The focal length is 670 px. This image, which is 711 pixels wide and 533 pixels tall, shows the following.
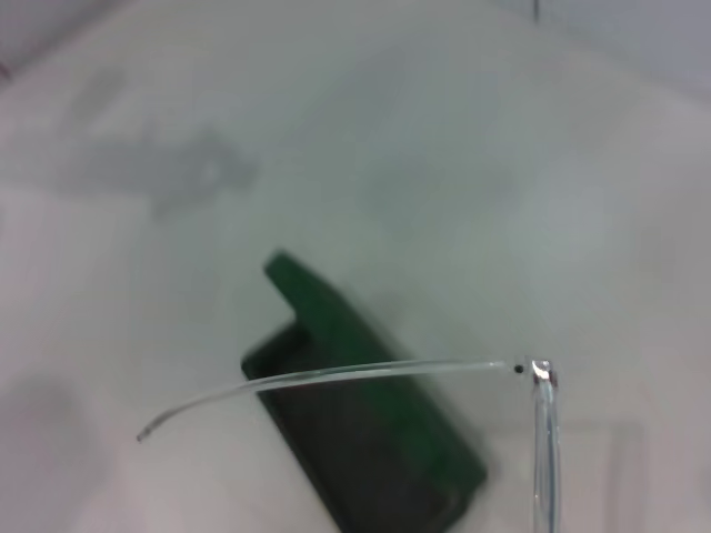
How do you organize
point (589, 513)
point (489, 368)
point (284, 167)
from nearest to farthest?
point (589, 513) < point (489, 368) < point (284, 167)

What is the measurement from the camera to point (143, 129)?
2.093ft

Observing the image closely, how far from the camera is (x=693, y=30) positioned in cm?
40.7

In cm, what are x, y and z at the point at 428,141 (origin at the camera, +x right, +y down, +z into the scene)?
(5.1, -10.0, 53.0)

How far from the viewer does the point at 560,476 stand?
14.20 inches

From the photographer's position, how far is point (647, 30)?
0.44 meters

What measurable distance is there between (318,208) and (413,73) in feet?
0.49

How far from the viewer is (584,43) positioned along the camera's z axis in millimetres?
499

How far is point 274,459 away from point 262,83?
14.24 inches

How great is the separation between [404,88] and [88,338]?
321 millimetres

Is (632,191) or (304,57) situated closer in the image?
(632,191)

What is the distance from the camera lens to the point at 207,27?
70.9cm

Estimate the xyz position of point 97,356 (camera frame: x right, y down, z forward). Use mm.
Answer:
(-194, 65, 495)

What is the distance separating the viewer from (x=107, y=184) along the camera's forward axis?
23.91 inches

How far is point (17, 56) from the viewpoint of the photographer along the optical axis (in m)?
0.71

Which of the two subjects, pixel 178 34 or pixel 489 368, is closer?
pixel 489 368

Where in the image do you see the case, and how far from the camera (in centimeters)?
(368,444), 39.6 centimeters
